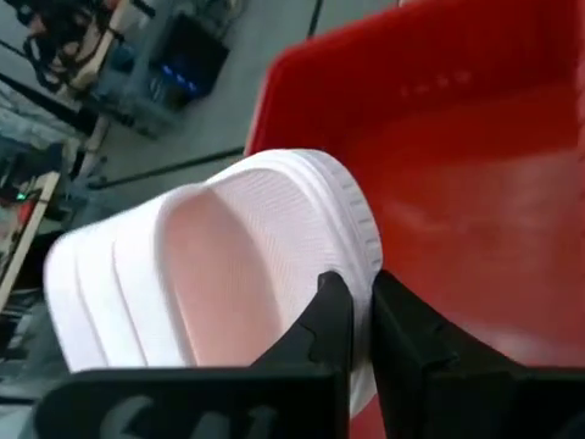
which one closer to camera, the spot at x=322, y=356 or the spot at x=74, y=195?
the spot at x=322, y=356
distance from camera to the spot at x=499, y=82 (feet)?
roughly 1.8 ft
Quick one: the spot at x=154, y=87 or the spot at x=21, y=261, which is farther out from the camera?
the spot at x=154, y=87
